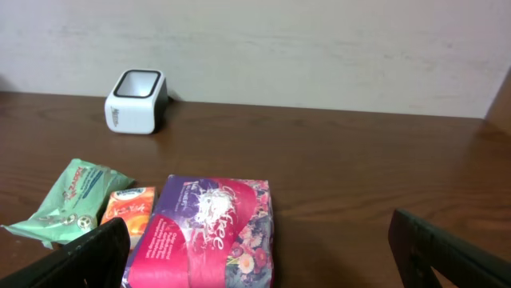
[request] whats the distance to the pink tissue pack seen at (203, 249) from the gripper fingers
[reply] approximately 13.5 cm
[request] whats the distance to the orange box seen at (130, 202) from the gripper fingers
[reply] approximately 23.9 cm
